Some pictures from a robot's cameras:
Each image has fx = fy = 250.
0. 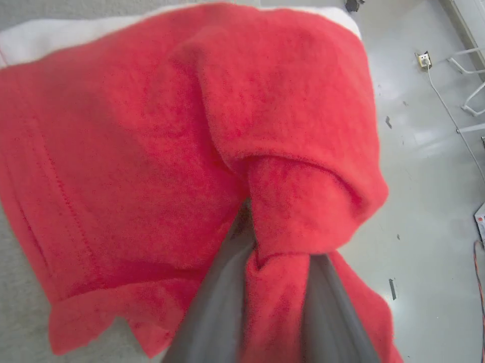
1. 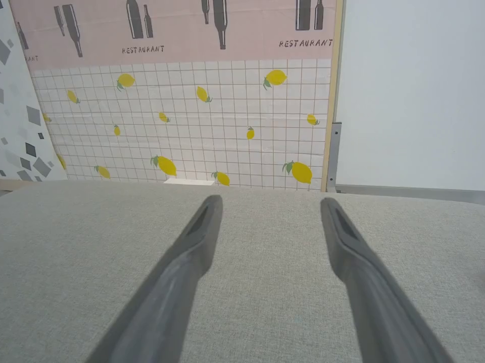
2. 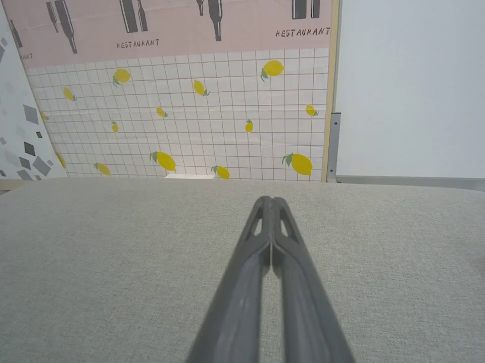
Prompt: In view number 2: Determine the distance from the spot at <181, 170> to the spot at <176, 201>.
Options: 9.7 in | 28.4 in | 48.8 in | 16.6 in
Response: 28.4 in

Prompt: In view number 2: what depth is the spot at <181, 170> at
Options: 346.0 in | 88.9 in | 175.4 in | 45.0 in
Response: 45.0 in

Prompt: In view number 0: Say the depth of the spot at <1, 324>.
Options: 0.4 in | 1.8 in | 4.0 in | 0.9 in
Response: 4.0 in

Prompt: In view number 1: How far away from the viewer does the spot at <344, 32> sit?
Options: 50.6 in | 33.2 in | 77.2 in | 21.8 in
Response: 33.2 in

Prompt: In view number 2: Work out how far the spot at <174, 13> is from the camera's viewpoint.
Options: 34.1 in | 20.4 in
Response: 34.1 in

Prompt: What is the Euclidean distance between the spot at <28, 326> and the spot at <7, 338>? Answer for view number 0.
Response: 0.3 in

